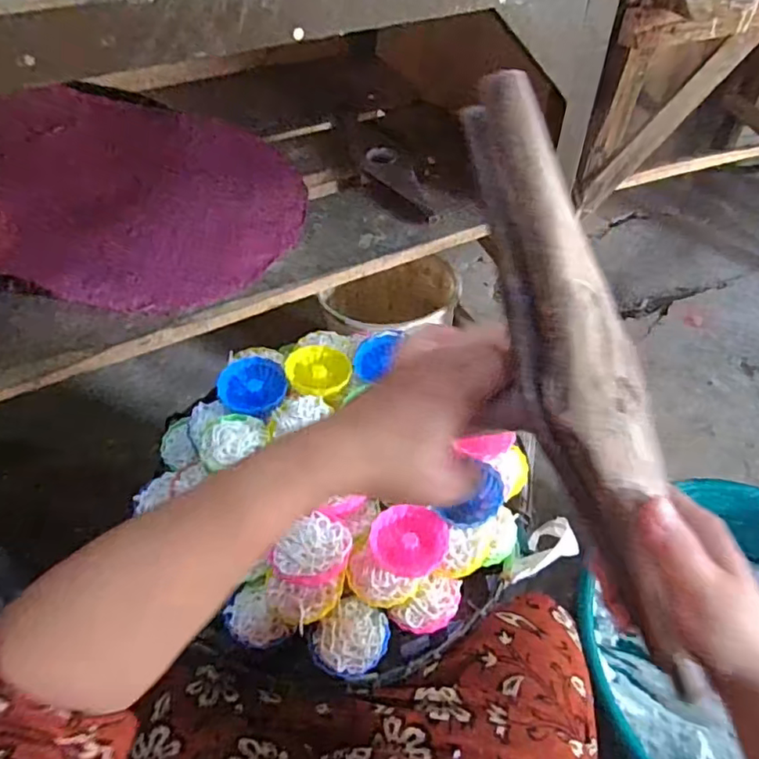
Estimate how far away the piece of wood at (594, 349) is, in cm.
28.2
